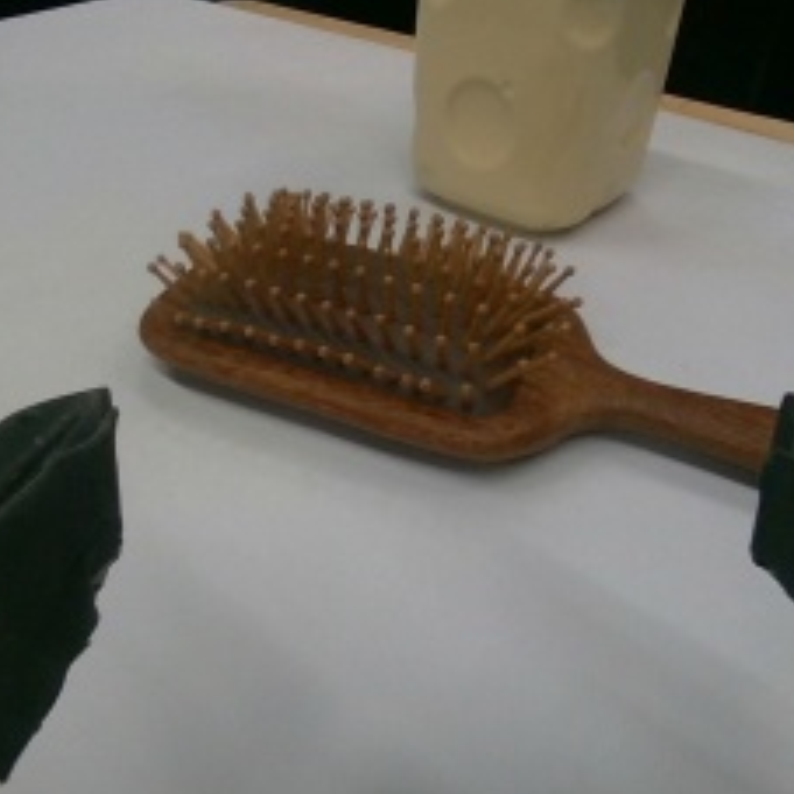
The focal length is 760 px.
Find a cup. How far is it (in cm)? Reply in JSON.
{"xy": [547, 82], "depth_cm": 26.4}
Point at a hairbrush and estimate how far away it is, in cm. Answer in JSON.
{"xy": [390, 327], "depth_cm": 20.7}
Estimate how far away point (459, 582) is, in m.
0.18
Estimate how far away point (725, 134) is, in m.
0.40
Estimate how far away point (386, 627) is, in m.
0.17
